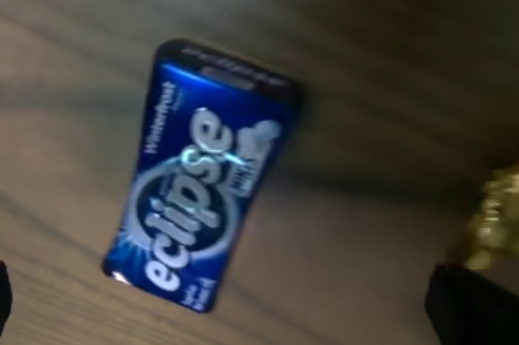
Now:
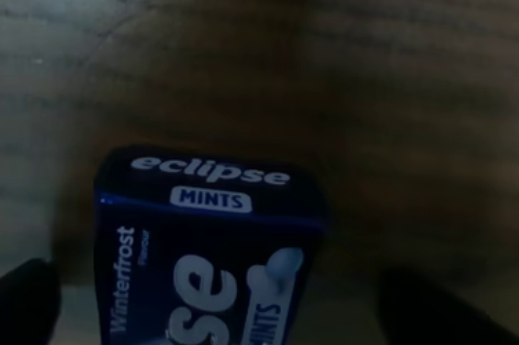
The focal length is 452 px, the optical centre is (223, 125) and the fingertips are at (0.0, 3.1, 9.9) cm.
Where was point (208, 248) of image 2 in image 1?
[219, 108]
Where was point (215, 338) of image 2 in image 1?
[210, 173]
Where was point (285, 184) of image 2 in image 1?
[280, 85]
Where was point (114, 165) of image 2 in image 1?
[169, 47]
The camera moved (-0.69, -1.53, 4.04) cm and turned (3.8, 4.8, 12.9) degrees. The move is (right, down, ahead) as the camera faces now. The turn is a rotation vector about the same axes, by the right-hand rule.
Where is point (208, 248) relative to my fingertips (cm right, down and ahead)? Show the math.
In image 1: (219, 108)
Lens distortion: small
Corrected for the turn = (219, 108) rotated by (-3.8, -4.8, -12.9) degrees = (181, 143)
Parallax in y = 143 - 248 = -105 px
Pixels from centre = 143 - 125 = 18 px
Depth = (focal length * move down - pixels from centre * move ahead) / parallax = (452 * (-1.53) - 18 * 4.04) / (-105) = (-691.56 - 72.72) / (-105) = -764.28 / (-105) = 7.3 cm
Right of the camera = (x - centre x) * depth / focal length = (208 - 223) * 7.3 / 452 = -0.2 cm
Down from the camera = (y - centre y) * depth / focal length = (248 - 125) * 7.3 / 452 = 2.0 cm
From the fingertips = (right, down, depth) - fingertips = (-0.2, 2.0, 7.3) - (0.0, 3.1, 9.9) = (-0.2, -1.1, -2.6) cm
Between the fingers? no
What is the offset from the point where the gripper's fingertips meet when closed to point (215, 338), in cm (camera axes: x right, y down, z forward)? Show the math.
In image 1: (210, 173)
Lens distortion: small
Corrected for the turn = (210, 173) rotated by (-3.8, -4.8, -12.9) degrees = (187, 210)
Parallax in y = 210 - 338 = -128 px
Pixels from centre = 210 - 125 = 85 px
Depth = (focal length * move down - pixels from centre * move ahead) / parallax = (452 * (-1.53) - 85 * 4.04) / (-128) = (-691.56 - 343.4) / (-128) = -1034.96 / (-128) = 8.1 cm
Right of the camera = (x - centre x) * depth / focal length = (215 - 223) * 8.1 / 452 = -0.1 cm
Down from the camera = (y - centre y) * depth / focal length = (338 - 125) * 8.1 / 452 = 3.8 cm
From the fingertips = (right, down, depth) - fingertips = (-0.1, 3.8, 8.1) - (0.0, 3.1, 9.9) = (-0.1, 0.7, -1.8) cm
Between the fingers? yes
